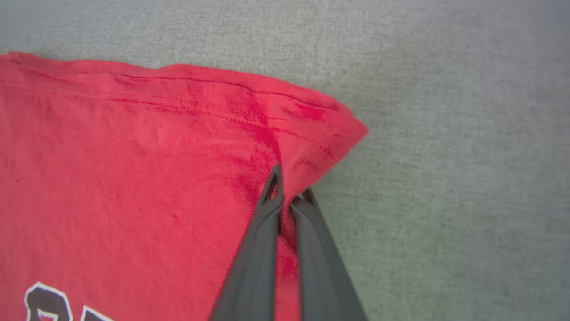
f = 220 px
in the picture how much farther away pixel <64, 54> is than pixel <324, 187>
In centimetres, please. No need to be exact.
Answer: 3
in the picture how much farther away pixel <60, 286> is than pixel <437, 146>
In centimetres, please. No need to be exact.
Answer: 3
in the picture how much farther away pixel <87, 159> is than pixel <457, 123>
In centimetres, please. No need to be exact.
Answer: 3
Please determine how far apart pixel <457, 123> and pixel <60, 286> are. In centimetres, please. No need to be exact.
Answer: 27
